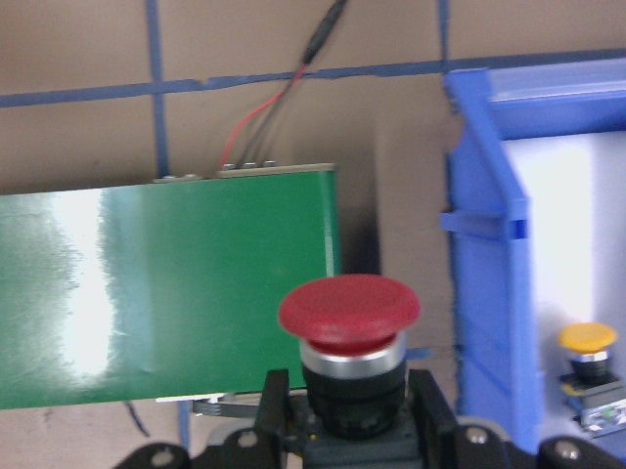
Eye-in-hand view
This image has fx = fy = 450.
Input: How distant is the surface at (337, 439) from the surface at (43, 387)?
A. 17cm B. 11cm C. 29cm D. 6cm
Output: C
Input: What's the camera's distance to the red button @ (349, 311)?
A. 6cm B. 56cm C. 13cm D. 27cm
Output: C
Input: does the surface at (337, 439) sit further than 7cm away from the lens
A. No B. Yes
Output: B
Input: Can you tell how far the surface at (355, 329) is from the camera?
A. 12cm B. 6cm C. 26cm
Output: A
Input: Okay, how far behind the surface at (221, 222) does the surface at (256, 144) sit?
A. 6cm B. 30cm C. 18cm D. 11cm
Output: A
